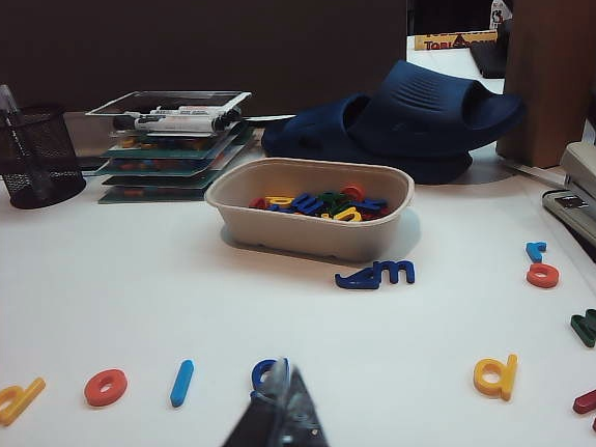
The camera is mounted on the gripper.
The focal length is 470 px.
Looking at the dark blue slipper, would the light blue bar have to come closer to the camera or go farther from it to end up there? farther
Would the off-white oval bowl seen at (307, 217) remain out of reach after the fingertips travel 9 in straight toward it? Return a boolean. True
Tell me whether the dark blue slipper is left or right of the light blue bar in the image. right
To drag the dark blue slipper across to the off-white oval bowl seen at (307, 217), does it go up or down in the image? down
down or up in the image to bring the gripper closer to the light blue bar? down
